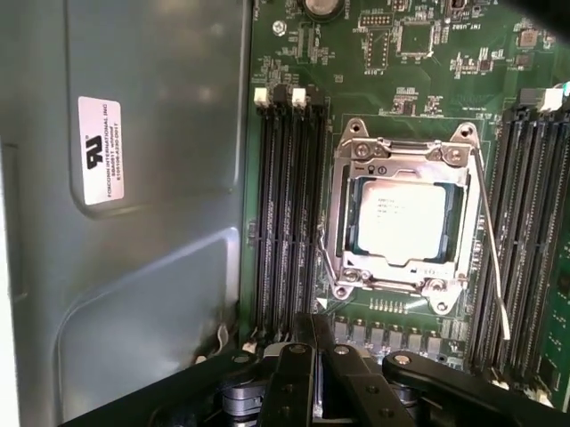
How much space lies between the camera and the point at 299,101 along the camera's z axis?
0.177m

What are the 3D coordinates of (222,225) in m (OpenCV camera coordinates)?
(-0.035, 0.004, 0.196)

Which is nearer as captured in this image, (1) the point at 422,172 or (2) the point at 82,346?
(2) the point at 82,346

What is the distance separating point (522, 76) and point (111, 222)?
19.2 cm

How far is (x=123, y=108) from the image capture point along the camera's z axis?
11.0cm

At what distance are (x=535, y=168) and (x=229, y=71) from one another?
0.161m

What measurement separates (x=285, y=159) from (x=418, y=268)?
0.307 ft

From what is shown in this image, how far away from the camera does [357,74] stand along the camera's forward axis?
18.7 centimetres

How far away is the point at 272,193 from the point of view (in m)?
0.206

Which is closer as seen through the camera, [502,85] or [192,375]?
[192,375]

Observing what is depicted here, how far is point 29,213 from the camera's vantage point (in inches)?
3.27

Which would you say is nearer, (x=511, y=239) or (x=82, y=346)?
(x=82, y=346)

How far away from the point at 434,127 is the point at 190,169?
0.408 feet

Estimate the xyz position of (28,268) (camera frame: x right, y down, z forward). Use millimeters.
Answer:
(-62, 12, 84)

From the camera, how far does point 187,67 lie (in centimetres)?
14.3

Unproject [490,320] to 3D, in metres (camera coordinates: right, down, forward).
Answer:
(0.110, 0.055, 0.187)

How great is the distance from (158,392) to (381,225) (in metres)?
0.135

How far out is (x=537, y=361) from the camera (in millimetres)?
179

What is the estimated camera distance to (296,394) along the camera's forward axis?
8.5 cm

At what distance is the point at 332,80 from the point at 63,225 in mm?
150

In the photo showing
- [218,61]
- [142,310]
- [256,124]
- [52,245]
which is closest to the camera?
[52,245]

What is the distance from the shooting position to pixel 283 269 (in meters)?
0.212

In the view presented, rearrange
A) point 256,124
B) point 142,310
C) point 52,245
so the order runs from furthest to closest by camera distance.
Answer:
point 256,124 → point 142,310 → point 52,245
